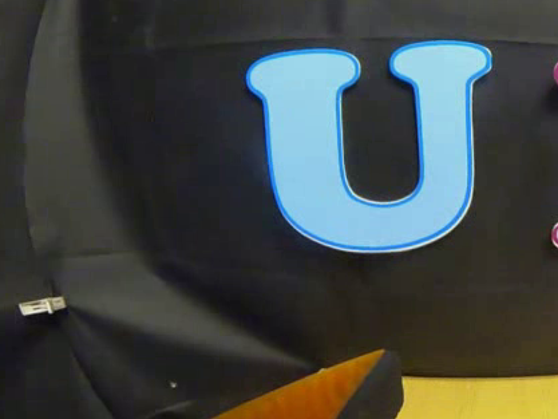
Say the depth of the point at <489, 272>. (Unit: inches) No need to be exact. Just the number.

21

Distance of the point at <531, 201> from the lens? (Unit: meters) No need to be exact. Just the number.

0.47

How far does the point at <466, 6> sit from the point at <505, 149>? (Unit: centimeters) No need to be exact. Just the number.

21

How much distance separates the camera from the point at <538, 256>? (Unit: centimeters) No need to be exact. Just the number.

50

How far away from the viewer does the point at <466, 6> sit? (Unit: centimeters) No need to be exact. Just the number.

41

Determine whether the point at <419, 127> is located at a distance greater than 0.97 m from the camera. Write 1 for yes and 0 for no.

0

